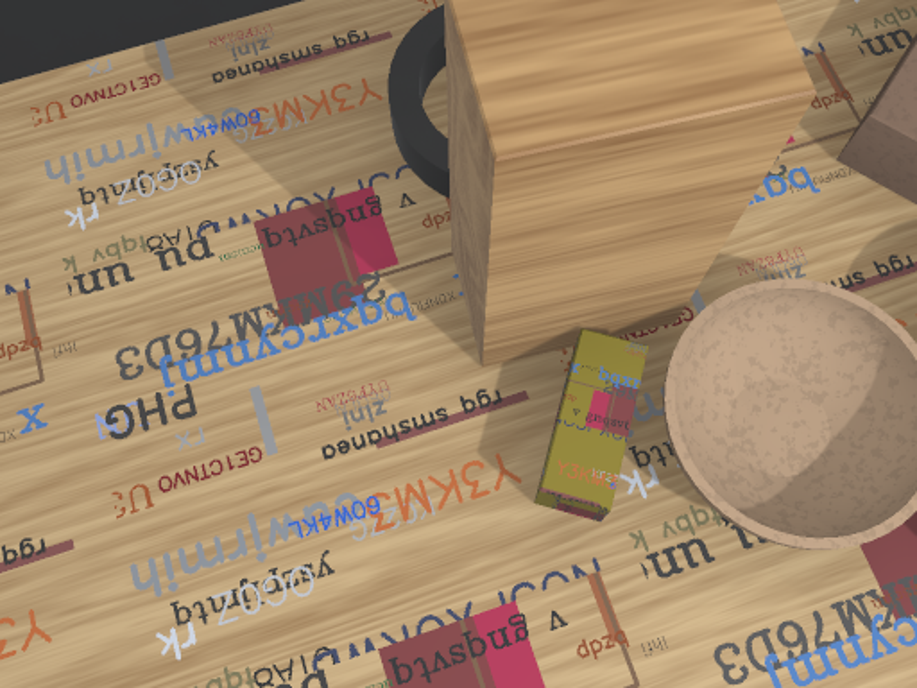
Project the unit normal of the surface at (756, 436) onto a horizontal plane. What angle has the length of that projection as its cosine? approximately 90 deg
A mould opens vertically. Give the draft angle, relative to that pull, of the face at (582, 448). approximately 90 deg
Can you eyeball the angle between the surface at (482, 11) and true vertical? approximately 90 deg
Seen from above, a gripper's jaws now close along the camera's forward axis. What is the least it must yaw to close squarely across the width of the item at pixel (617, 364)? approximately 74 deg
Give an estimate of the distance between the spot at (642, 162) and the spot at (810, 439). approximately 18.6 cm
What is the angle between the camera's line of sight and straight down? approximately 19 deg
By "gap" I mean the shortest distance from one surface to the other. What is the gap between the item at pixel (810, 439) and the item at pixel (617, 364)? approximately 0.9 cm
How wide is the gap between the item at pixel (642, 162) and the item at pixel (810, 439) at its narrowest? approximately 0.7 cm
